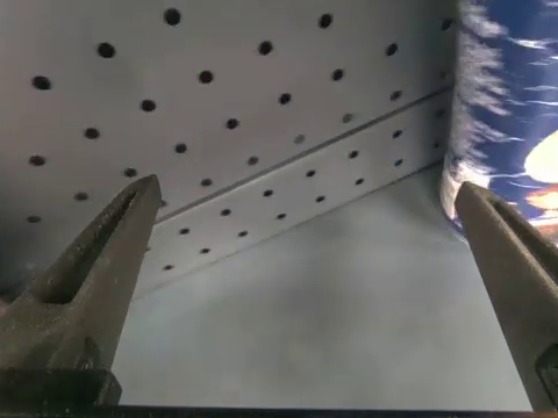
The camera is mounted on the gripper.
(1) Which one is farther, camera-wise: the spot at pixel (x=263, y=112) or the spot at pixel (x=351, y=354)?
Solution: spot at pixel (x=351, y=354)
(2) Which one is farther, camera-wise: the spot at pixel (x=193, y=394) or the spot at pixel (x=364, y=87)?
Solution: spot at pixel (x=193, y=394)
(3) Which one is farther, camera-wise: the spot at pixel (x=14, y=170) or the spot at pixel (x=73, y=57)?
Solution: spot at pixel (x=14, y=170)
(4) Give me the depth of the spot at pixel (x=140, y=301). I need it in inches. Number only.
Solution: 9.2
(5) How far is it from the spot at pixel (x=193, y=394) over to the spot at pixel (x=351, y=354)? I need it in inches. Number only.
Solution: 3.5
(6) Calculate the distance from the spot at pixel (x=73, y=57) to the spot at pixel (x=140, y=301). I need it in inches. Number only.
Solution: 6.0
